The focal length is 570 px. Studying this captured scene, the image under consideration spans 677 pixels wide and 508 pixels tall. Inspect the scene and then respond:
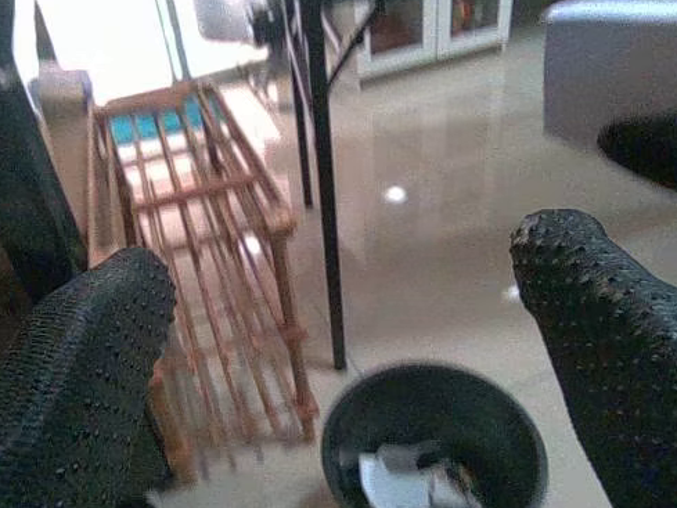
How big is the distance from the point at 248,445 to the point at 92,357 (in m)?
0.891

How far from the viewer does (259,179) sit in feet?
2.369

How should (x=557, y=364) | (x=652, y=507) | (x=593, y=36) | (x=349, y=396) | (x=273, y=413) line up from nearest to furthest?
(x=652, y=507)
(x=557, y=364)
(x=593, y=36)
(x=349, y=396)
(x=273, y=413)

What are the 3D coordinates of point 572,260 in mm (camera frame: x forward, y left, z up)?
(84, -34, -1)

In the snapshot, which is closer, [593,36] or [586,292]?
[586,292]

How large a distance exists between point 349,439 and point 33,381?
0.721 meters

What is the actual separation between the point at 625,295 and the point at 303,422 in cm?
84.2

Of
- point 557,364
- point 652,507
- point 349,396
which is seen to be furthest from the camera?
point 349,396

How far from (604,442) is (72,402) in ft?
0.221

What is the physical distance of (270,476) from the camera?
0.865m

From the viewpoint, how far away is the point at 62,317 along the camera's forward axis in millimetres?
70

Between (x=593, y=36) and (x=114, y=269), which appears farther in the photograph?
(x=593, y=36)

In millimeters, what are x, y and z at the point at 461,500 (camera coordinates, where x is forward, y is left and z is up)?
(731, -153, -309)

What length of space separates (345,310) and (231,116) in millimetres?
453

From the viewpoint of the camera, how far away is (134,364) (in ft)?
0.275

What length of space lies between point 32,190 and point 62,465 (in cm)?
55.5

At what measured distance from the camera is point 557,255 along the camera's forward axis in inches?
3.46

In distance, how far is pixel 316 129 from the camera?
0.754m

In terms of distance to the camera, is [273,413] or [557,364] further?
[273,413]

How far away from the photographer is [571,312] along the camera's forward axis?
0.277 ft

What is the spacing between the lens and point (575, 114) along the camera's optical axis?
20.3 centimetres

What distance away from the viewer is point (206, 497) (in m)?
0.846

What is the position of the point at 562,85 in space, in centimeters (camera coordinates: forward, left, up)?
(20.1, -7.9, 6.0)
